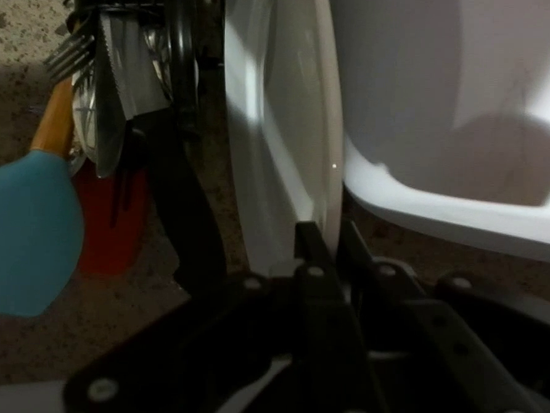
**Question:** Calculate the distance from the surface at (29,269) to the blue spatula @ (21,232).
**Answer:** ~2.1 cm

**Question:** How far does the camera sit from the surface at (303,235)?
**Answer:** ~15.7 cm

**Question:** Is the black-handled knife @ (184,208) less than 19 cm out from the lens? True or false?
**Answer:** false

**Question:** Find the distance between the blue spatula @ (21,232) and the camera.
**Answer:** ~24.4 cm

**Question:** Which one is closer to the lens, the surface at (114,7) or the surface at (29,269), in this image?
**Answer:** the surface at (29,269)

**Question:** Estimate how far from the lens the surface at (358,91) is.
**Answer:** ~21.7 cm

**Question:** Tell me the distance from the viewpoint to the surface at (28,378).
**Answer:** ~35.2 cm

